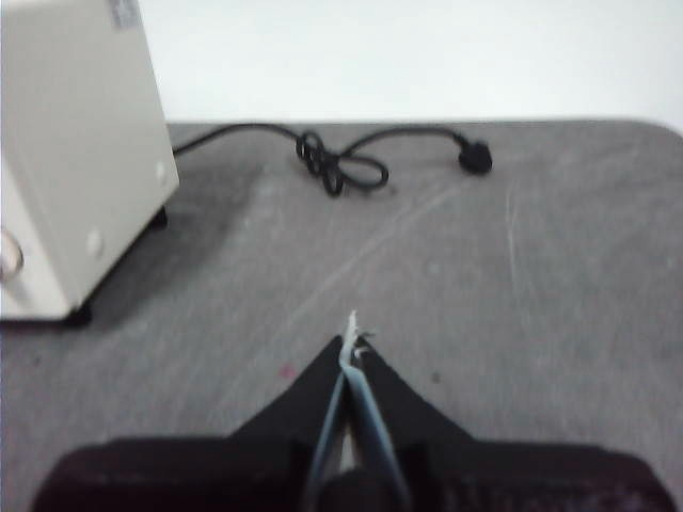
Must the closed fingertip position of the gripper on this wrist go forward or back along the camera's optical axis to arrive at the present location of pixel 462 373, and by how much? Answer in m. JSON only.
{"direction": "forward", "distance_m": 0.154}

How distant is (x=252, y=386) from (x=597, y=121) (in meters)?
0.641

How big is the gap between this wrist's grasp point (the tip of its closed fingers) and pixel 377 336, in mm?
185

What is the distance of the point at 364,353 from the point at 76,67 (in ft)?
0.929

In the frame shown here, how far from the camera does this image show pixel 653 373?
284 millimetres

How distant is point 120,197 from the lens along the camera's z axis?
13.85 inches

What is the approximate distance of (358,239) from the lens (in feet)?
1.394

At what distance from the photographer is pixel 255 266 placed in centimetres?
39.1

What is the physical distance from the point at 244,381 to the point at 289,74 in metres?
0.529

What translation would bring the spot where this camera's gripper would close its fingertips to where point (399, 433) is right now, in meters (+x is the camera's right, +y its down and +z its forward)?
(0.008, 0.004, -0.053)

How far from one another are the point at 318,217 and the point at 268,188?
90 mm

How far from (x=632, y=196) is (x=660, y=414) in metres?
0.290

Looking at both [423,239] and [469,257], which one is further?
[423,239]

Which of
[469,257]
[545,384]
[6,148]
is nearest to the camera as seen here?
[6,148]

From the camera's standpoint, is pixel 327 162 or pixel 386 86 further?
pixel 386 86

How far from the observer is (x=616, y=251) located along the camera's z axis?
0.397m

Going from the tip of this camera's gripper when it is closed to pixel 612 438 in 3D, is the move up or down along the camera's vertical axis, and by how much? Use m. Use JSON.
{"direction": "down", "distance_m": 0.069}

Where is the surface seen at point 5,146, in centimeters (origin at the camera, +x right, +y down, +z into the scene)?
(-17.1, -5.4, 23.9)

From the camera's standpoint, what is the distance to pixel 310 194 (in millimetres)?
507

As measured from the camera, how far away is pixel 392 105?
70.8 cm

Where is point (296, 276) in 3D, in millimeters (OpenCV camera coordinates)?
(-42, 18, 376)

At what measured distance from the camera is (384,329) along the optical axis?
32.2 cm

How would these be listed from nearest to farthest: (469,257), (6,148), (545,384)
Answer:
1. (6,148)
2. (545,384)
3. (469,257)

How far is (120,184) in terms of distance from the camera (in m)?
0.351

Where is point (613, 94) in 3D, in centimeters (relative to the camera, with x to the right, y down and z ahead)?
(36.8, -22.5, 67.7)

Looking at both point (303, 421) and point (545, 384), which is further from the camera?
point (545, 384)

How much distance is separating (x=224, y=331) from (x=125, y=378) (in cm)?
6.5
